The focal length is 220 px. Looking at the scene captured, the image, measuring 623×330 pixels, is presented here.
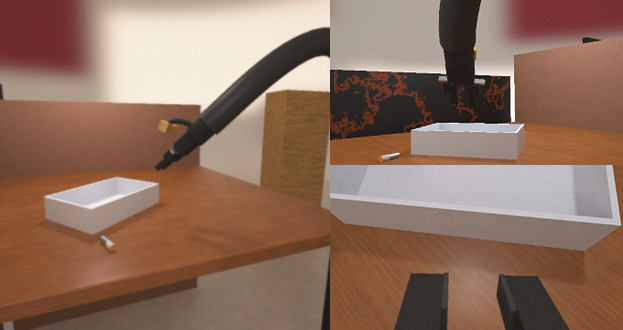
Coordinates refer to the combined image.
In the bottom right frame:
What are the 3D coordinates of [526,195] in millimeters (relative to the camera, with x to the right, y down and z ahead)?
(58, -63, 268)

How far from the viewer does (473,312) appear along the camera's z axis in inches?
8.84

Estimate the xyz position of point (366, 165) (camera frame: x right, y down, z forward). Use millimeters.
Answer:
(-151, -112, 276)

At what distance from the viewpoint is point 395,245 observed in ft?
0.807

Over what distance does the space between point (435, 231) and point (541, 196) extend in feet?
0.432

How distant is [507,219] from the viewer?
0.653ft

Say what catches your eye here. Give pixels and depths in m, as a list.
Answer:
- bin (475, 174): 0.277 m

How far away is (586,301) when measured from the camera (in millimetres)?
232

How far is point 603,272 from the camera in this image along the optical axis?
242mm

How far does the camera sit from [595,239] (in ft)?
0.719

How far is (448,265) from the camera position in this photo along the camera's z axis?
240mm

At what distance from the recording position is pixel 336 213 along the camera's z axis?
22.7cm
